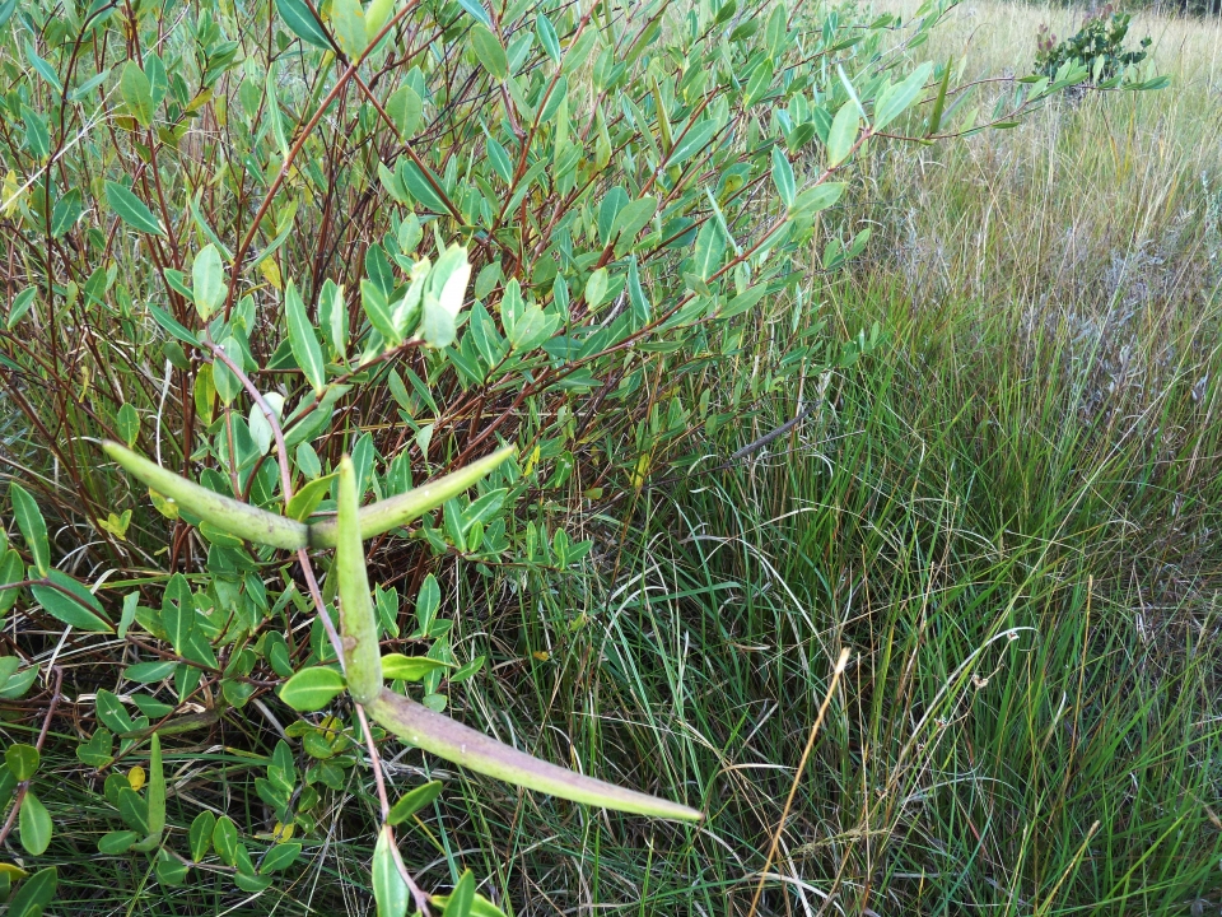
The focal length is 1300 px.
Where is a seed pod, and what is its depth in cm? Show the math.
Location: (511, 759)
Opposite edges: (365, 708), (696, 820)
Size in the image = sqrt((696 - 365)^2 + (820 - 708)^2) = 349 px
True size ≈ 8.5 cm
Distance from the camera = focal length * true size / size in the image = 1300 * 8.5 / 349 = 31.7 cm
